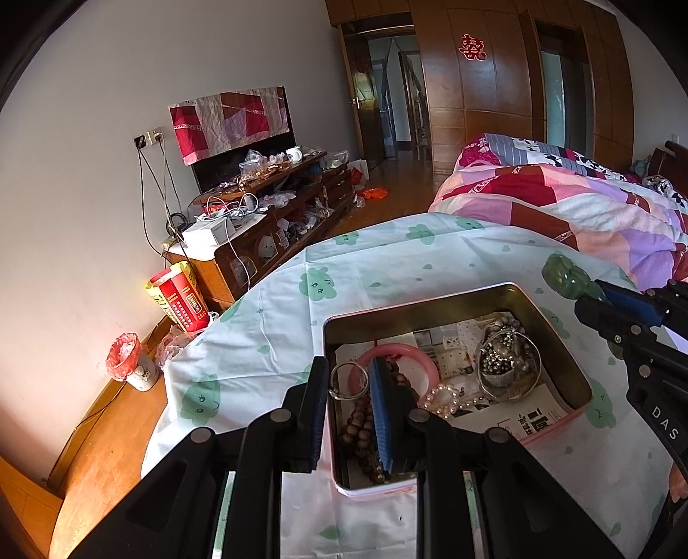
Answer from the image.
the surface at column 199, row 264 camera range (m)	1.10
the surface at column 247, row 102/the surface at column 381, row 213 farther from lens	surface at column 381, row 213
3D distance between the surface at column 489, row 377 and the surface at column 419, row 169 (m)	3.53
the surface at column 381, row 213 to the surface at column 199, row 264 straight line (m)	1.42
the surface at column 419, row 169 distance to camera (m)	3.14
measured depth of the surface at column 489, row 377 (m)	0.19
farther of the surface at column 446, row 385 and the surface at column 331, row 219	surface at column 331, row 219
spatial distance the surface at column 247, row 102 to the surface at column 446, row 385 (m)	1.75
